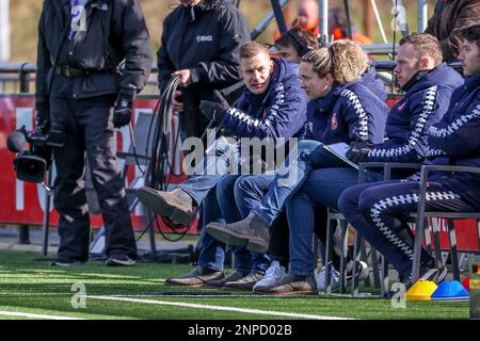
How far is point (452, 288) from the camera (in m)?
14.719
